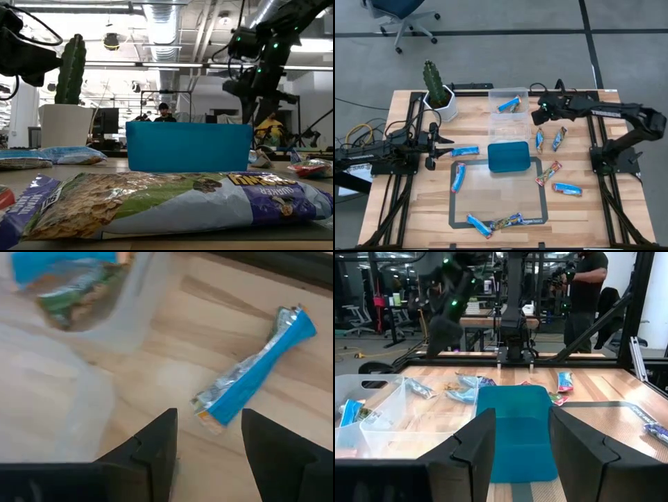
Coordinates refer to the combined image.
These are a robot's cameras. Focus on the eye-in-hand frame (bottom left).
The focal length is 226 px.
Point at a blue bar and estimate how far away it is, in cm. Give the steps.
Pixel: (254, 374)
Opposite edges: (200, 421), (305, 312)
Size in pixels = sqrt((305 - 200)^2 + (421 - 312)^2) = 151 px
True size ≈ 13.1 cm
Depth = focal length * true size / size in pixels = 226 * 13.1 / 151 = 19.6 cm
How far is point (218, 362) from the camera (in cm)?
21.3
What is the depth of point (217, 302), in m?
0.221
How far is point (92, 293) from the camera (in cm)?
20.4
